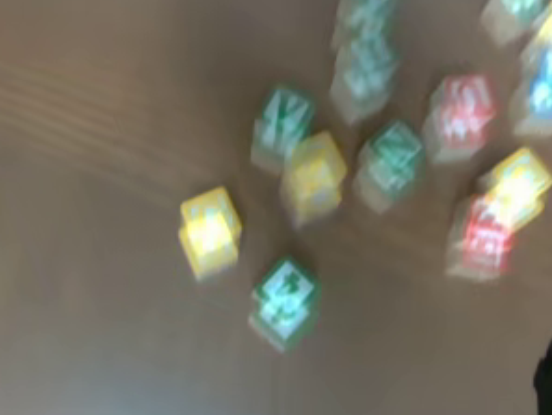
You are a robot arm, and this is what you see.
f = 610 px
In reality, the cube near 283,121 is 30 millimeters wide.
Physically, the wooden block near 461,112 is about 60 millimeters in length.
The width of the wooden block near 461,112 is 38 millimeters.
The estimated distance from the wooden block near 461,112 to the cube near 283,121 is 117 millimeters.
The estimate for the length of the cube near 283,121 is 56 millimeters.
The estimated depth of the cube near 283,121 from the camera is 389 millimeters.
